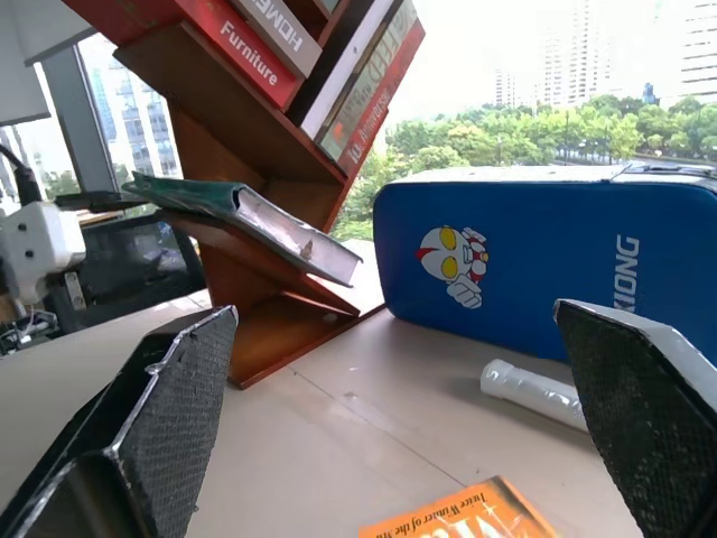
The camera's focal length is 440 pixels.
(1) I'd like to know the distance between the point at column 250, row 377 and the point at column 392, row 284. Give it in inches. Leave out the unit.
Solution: 7.9
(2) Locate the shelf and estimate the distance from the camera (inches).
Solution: column 258, row 101, 17.7 inches
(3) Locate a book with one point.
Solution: column 241, row 213
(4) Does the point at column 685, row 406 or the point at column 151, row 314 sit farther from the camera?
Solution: point at column 151, row 314
